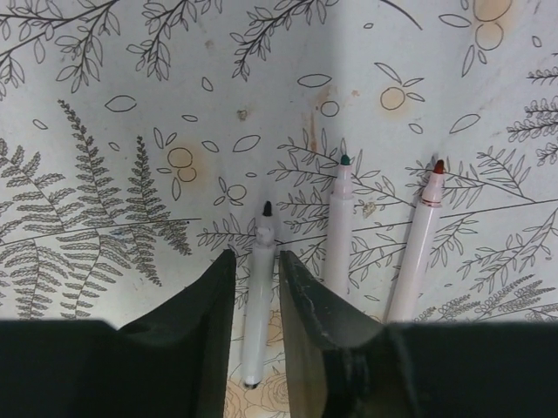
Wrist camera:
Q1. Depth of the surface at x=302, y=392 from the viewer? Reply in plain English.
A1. In camera coordinates, the surface at x=302, y=392 has a depth of 8.7 cm.

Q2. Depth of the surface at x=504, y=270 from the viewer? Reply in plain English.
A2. In camera coordinates, the surface at x=504, y=270 has a depth of 16.6 cm.

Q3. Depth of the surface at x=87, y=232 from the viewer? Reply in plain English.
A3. In camera coordinates, the surface at x=87, y=232 has a depth of 14.2 cm.

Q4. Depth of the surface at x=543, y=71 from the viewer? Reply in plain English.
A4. In camera coordinates, the surface at x=543, y=71 has a depth of 13.7 cm.

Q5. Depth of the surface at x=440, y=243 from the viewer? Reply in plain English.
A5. In camera coordinates, the surface at x=440, y=243 has a depth of 15.8 cm.

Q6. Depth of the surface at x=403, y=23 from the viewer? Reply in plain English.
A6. In camera coordinates, the surface at x=403, y=23 has a depth of 12.7 cm.

